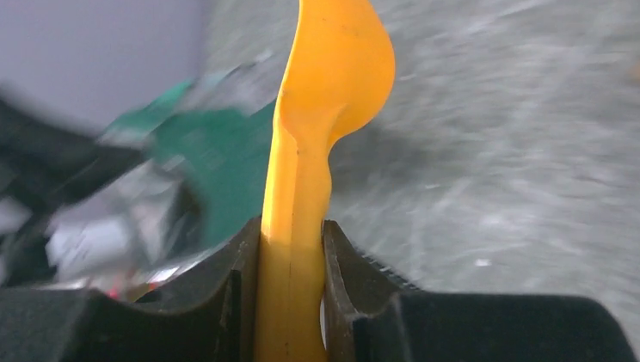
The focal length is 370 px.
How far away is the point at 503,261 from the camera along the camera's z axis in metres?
0.424

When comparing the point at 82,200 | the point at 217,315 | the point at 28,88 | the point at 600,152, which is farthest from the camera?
the point at 28,88

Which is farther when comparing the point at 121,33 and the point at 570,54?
the point at 121,33

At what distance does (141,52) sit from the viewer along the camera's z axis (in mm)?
753

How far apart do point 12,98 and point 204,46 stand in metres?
0.575

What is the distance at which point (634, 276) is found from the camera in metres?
0.346

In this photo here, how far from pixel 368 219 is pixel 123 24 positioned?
60.5cm

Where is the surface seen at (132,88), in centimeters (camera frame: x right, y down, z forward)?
(-39.5, -19.6, 77.0)

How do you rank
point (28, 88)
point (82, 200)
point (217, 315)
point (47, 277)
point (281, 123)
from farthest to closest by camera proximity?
point (28, 88) → point (47, 277) → point (82, 200) → point (281, 123) → point (217, 315)

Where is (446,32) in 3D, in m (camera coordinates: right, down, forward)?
(0.149, -0.175, 0.439)

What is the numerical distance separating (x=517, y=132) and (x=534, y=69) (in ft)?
0.216

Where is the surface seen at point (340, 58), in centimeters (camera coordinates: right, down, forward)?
(0.8, -4.7, 14.2)

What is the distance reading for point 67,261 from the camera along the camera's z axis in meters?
0.527

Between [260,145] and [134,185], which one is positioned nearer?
[134,185]

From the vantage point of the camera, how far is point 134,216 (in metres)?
0.338

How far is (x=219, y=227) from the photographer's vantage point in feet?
1.140

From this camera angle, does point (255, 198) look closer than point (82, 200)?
No

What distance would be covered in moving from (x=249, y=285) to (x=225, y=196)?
0.267 m

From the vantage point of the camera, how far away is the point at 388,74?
5.86 inches

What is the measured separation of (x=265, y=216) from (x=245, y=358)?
4.7cm

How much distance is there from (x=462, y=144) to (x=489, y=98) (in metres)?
0.058

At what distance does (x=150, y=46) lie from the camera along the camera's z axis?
762 millimetres

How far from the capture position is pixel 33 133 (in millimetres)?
280
